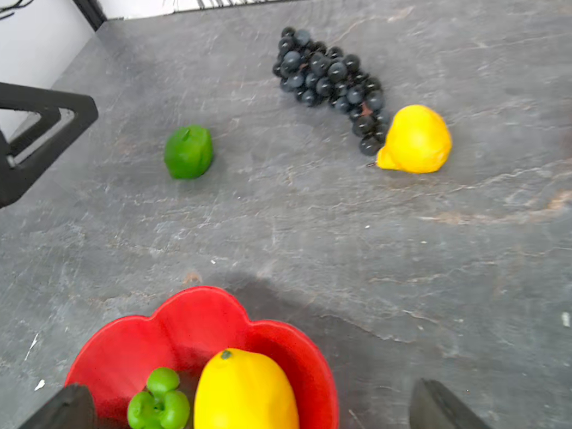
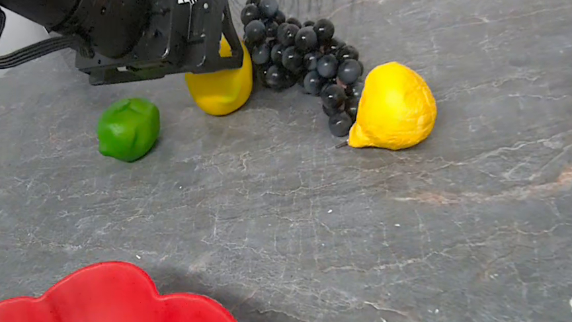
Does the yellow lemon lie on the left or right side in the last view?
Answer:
Right
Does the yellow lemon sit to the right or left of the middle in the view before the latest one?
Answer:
Right
